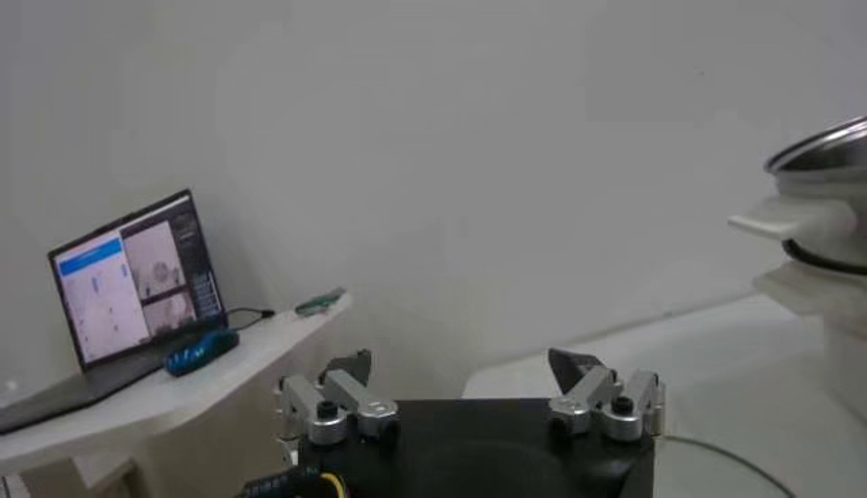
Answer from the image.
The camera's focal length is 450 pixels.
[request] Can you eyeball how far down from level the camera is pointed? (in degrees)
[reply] 6
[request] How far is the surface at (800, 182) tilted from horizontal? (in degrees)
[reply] 90
